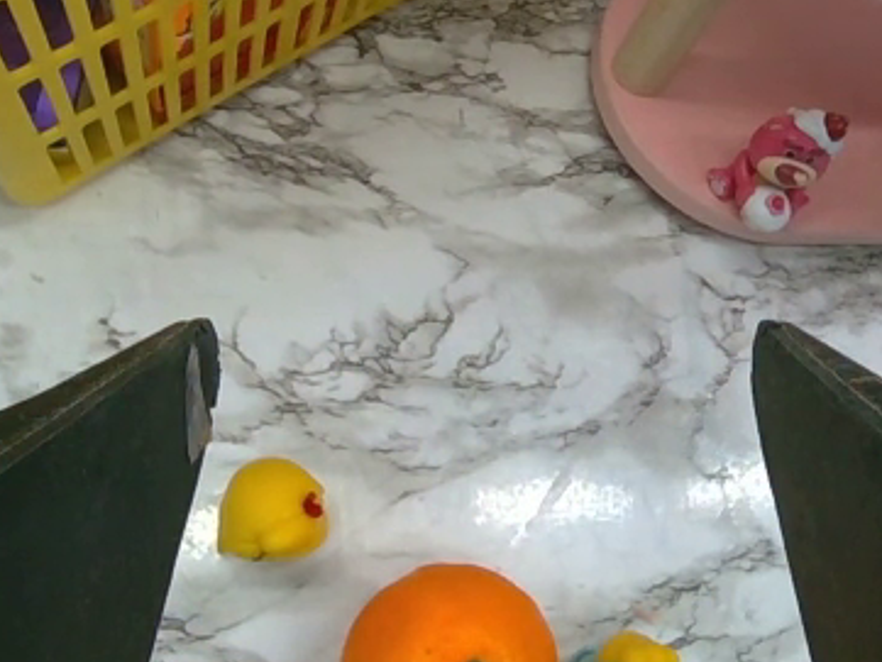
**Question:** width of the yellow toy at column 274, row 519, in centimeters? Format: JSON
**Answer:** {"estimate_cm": 3.6}

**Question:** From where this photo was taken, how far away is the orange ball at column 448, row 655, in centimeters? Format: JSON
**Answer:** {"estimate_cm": 31.1}

